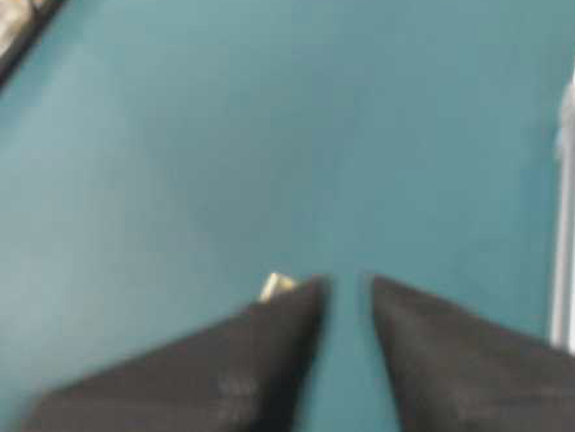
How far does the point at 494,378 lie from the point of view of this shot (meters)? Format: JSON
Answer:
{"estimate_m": 0.093}
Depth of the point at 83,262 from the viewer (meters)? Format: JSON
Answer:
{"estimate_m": 0.271}
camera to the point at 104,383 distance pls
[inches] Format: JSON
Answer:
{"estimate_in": 3.6}
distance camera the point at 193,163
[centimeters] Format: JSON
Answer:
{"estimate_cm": 29.7}
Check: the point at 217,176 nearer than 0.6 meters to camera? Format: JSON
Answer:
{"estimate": true}
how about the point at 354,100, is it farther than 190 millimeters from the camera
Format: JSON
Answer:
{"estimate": true}
